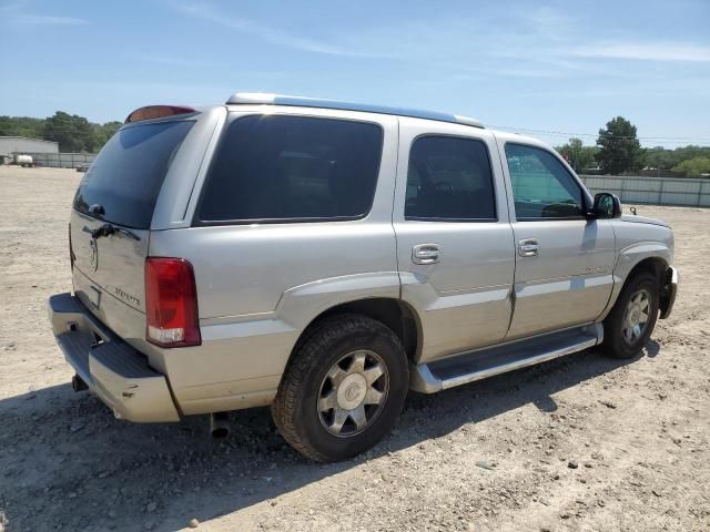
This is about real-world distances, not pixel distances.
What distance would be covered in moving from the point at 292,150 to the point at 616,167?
87043 mm

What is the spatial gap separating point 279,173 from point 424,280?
3.55ft

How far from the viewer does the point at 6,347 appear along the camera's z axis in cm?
477

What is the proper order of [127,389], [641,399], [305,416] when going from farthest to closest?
1. [641,399]
2. [305,416]
3. [127,389]

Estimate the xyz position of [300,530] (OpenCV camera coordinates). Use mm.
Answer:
(-265, 1276, 2602)

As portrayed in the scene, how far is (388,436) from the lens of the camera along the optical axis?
3508 mm

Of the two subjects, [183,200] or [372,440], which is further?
[372,440]

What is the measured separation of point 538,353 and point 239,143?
2.74 m

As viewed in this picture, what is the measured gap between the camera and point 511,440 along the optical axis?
354cm

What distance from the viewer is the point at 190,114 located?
279cm

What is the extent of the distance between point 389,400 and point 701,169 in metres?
87.8

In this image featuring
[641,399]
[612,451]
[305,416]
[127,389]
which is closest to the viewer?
[127,389]

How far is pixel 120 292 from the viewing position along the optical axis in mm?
2760

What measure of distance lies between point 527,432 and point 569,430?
0.31 metres

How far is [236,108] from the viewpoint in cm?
275

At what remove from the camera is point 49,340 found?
195 inches

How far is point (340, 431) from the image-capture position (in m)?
3.14

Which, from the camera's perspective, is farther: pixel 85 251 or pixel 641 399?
pixel 641 399

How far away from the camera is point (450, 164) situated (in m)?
3.58

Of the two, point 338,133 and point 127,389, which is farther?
point 338,133

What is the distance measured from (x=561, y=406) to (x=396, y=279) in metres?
1.93

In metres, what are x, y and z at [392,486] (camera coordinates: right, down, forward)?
(0.21, 1.22, 2.99)

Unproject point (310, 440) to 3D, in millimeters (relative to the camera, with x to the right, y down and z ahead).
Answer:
(-249, 969, 2992)
